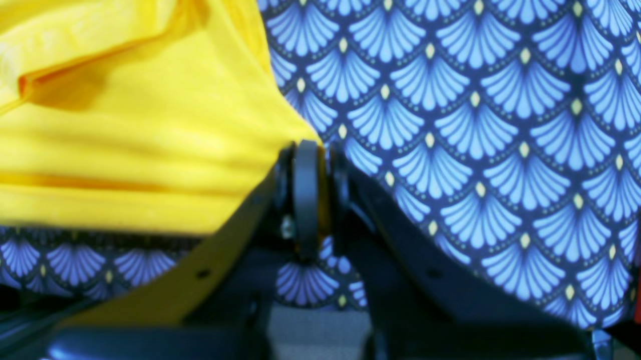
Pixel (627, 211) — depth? About 115 mm.
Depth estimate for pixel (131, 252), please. About 135 mm.
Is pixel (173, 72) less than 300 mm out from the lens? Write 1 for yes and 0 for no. 1
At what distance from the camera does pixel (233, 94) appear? About 124 mm.
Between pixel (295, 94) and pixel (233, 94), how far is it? About 28 mm.
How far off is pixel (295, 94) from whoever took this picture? About 129 mm.
